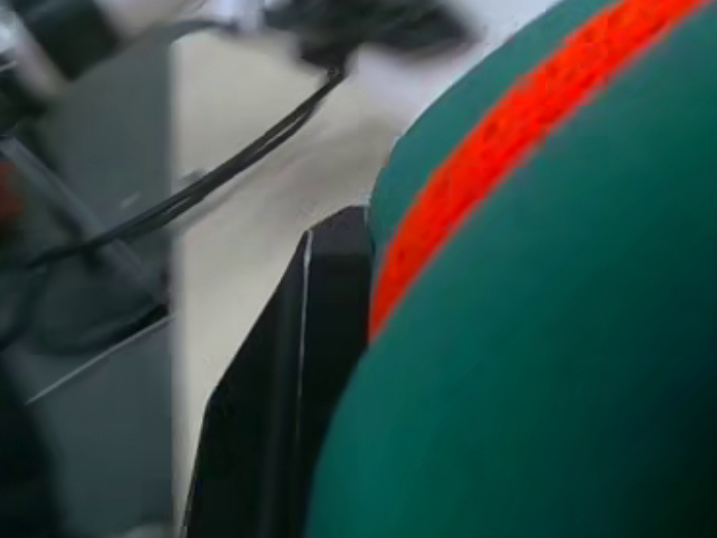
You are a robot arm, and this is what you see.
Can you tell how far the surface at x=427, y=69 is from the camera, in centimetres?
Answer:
It's about 34 centimetres away.
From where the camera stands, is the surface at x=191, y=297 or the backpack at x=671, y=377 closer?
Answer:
I'd say the backpack at x=671, y=377.
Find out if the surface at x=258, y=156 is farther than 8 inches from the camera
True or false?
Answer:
true
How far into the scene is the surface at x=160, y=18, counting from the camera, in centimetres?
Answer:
Maybe 37 centimetres.
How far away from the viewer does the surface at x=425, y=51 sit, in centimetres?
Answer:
I'd say 34 centimetres.
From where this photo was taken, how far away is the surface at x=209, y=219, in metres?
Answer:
Its depth is about 0.43 metres.
